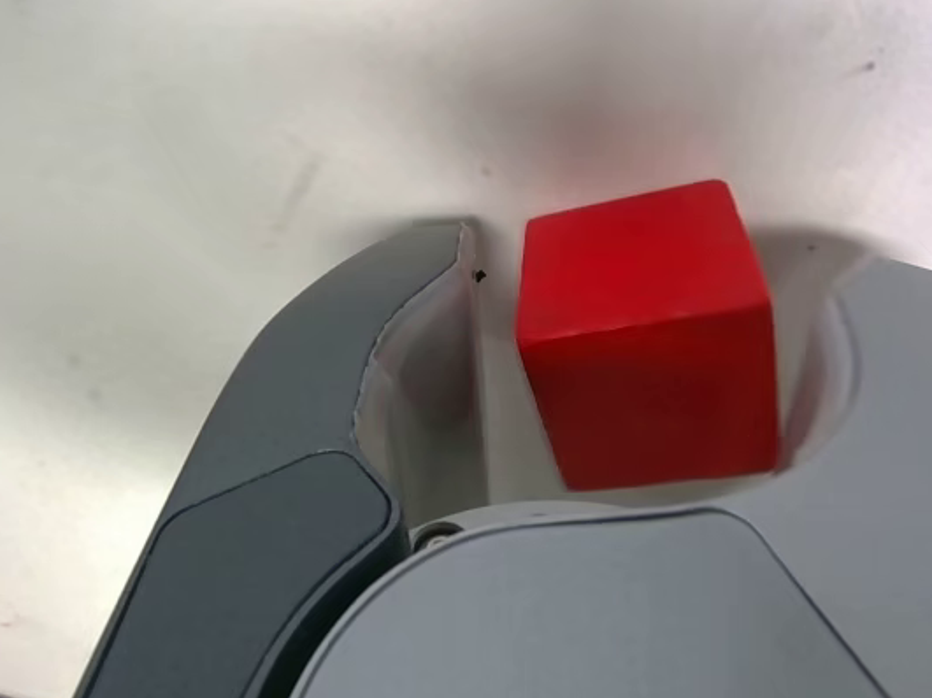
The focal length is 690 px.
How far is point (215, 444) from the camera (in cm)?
8.0
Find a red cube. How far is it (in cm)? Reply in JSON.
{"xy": [646, 334], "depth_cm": 10.5}
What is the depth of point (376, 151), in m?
0.138
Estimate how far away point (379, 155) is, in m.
0.139
